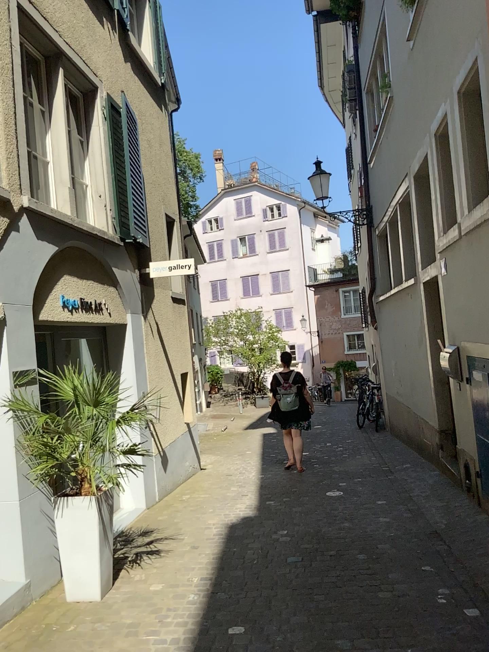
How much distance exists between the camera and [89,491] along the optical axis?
12.3 ft

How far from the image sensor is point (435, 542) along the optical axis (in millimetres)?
4172

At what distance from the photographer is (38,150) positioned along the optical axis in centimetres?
438

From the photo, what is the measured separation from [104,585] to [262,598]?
1.10 m

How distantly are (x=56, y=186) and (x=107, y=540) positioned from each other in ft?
9.50

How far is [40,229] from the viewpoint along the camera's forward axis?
14.0ft

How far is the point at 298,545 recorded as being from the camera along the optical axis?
4.36 metres

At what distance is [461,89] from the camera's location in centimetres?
429

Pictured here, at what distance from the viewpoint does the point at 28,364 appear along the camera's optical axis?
3.93 meters

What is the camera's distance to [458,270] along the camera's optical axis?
4.66 meters

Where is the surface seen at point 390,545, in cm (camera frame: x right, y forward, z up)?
(112, 420, -171)

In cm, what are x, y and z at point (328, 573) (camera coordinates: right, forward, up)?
(57, 375, -172)

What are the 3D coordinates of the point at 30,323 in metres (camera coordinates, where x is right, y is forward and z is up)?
(-1.57, 3.95, 0.00)

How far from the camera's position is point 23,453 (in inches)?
149

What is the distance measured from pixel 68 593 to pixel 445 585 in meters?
2.49

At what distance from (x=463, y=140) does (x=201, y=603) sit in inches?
153
